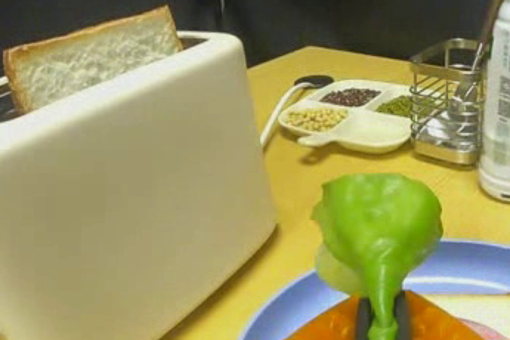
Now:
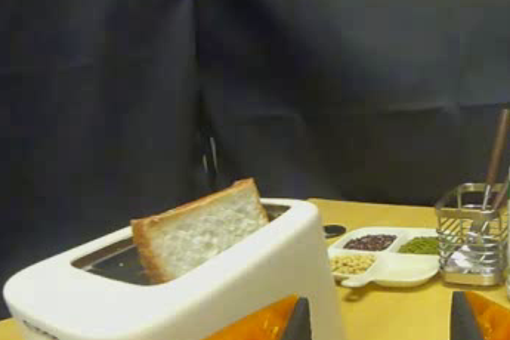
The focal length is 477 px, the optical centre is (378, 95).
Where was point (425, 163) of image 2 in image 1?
[428, 16]
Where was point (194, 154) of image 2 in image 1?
[199, 2]
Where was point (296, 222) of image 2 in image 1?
[198, 57]
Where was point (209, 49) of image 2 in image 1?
out of view
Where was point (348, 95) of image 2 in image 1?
out of view
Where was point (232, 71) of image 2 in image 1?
out of view
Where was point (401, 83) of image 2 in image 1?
out of view
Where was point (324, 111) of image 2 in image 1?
out of view
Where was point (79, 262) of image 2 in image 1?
out of view
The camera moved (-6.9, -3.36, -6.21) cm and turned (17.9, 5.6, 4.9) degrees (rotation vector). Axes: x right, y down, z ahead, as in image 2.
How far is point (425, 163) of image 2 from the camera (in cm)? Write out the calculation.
Match in image 1: (428, 16)
Lens distortion: too large to triangulate
Estimated depth ≈ 78.2 cm
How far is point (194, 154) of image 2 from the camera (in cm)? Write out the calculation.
Match in image 1: (199, 2)
Lens distortion: too large to triangulate
Estimated depth ≈ 93.5 cm
